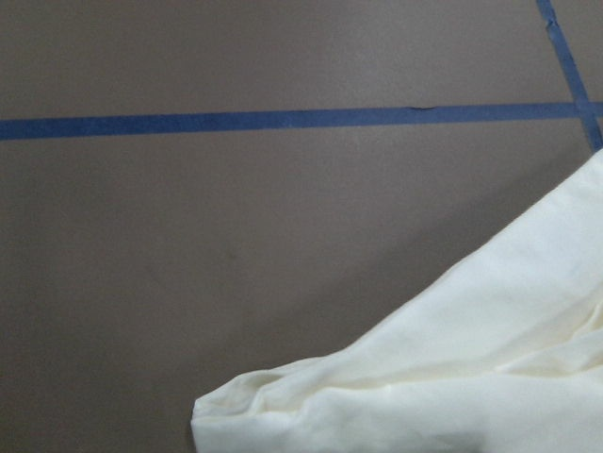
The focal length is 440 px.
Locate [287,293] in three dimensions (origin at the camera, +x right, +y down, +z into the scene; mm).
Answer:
(-6, 28, 187)

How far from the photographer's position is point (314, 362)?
6.68 inches

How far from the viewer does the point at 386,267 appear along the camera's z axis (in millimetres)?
196

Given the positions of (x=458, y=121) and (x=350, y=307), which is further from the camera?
(x=458, y=121)

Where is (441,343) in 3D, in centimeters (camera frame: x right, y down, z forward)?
(5.5, 4.5, 17.3)

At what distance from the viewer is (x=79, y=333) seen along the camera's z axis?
17.2cm

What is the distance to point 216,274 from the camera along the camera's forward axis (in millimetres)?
187

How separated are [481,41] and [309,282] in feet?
0.57

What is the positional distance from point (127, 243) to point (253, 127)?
79mm

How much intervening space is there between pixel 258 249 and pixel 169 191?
0.05 meters

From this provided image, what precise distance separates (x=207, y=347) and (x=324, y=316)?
1.95 inches

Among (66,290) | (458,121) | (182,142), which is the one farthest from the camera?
(458,121)

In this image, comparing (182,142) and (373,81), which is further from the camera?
(373,81)

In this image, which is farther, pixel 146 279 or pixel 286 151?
pixel 286 151

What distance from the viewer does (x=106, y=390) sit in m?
0.17

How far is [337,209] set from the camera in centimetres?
20.3

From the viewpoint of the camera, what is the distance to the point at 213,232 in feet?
0.63

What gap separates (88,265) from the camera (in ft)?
0.59

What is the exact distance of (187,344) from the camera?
176mm

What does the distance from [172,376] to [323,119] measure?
0.446 feet

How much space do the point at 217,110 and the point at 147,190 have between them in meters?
0.05

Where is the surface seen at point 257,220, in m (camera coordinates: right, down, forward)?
(-0.020, -0.004, 0.197)

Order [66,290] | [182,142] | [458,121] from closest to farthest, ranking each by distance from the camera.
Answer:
1. [66,290]
2. [182,142]
3. [458,121]
